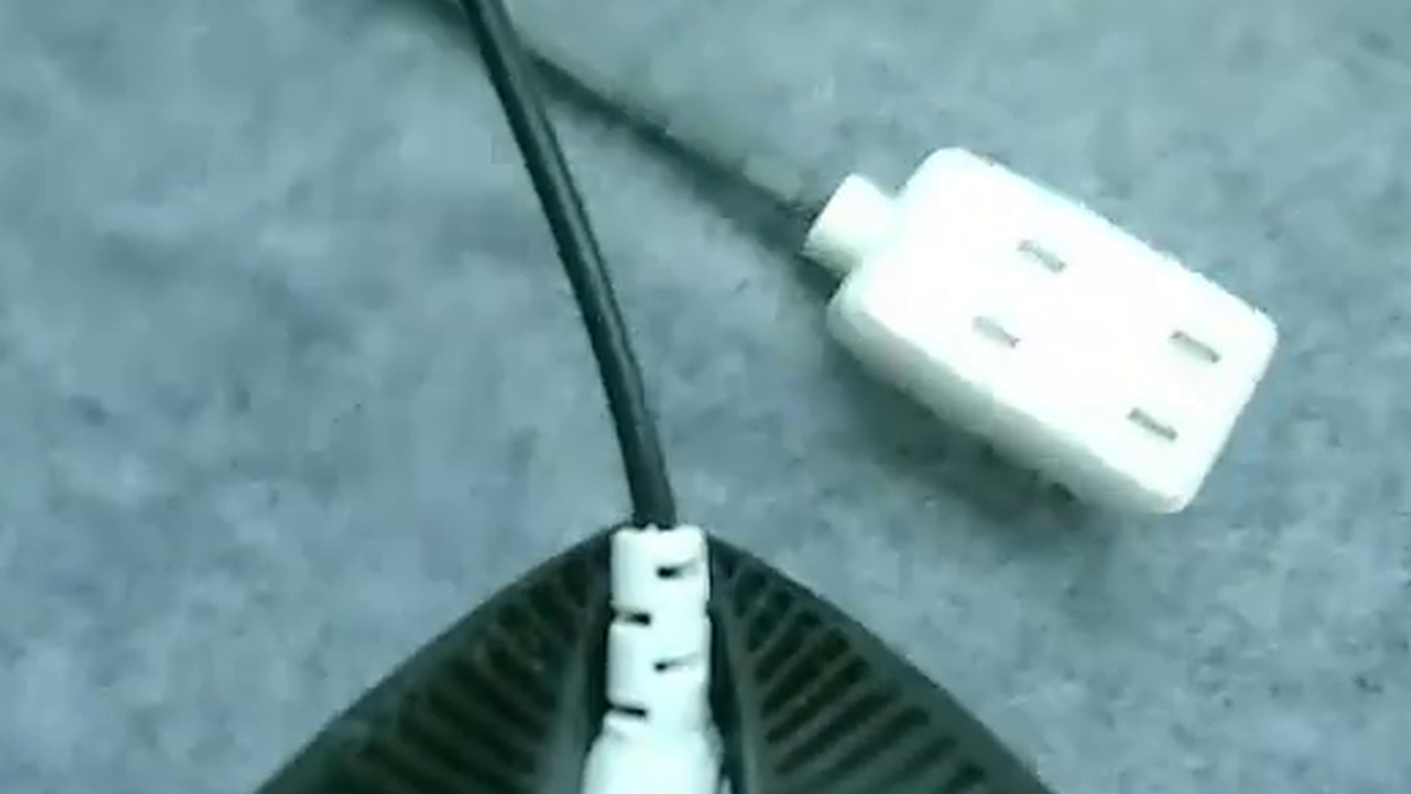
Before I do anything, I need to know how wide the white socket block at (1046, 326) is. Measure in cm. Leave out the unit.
3.2
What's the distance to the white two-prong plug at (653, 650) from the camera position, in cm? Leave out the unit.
11.2
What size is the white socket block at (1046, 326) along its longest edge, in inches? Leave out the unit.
2.3
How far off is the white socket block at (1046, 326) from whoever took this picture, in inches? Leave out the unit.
5.9
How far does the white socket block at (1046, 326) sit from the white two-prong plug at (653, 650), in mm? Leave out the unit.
66
